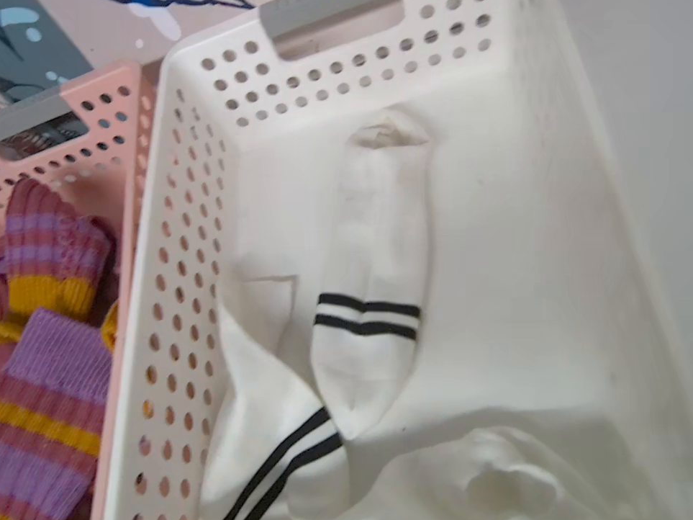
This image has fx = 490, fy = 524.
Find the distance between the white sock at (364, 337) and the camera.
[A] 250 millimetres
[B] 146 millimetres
[A] 250 millimetres
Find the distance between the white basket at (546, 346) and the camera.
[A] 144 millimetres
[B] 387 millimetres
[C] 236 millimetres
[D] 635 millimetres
[C] 236 millimetres
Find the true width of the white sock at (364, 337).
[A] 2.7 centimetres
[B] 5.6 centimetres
[B] 5.6 centimetres
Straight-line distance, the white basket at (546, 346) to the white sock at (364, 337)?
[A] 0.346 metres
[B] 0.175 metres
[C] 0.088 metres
[C] 0.088 metres
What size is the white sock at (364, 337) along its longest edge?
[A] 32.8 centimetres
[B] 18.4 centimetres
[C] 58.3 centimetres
[B] 18.4 centimetres
